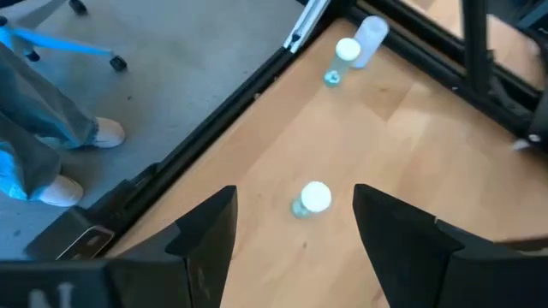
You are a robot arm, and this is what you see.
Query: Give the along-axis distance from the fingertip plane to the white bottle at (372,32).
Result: 26.8 centimetres
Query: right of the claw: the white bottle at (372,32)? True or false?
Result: true
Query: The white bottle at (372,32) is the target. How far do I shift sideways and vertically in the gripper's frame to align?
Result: 10.8 centimetres to the right; 7.4 centimetres up
